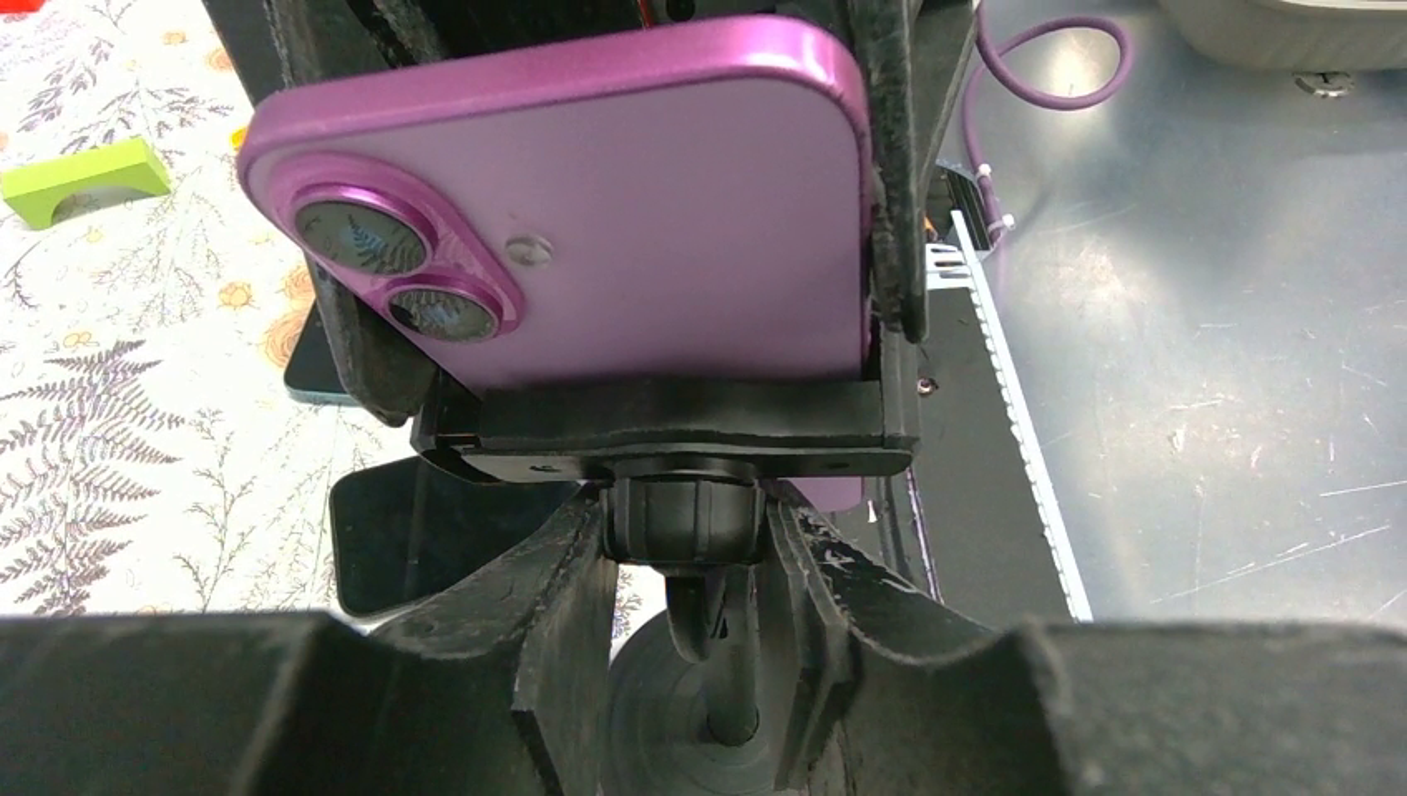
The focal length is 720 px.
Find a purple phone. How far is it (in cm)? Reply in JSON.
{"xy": [583, 203], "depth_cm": 7.7}
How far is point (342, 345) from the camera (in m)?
0.10
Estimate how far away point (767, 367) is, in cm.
11.1
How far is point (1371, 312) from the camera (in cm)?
41.0
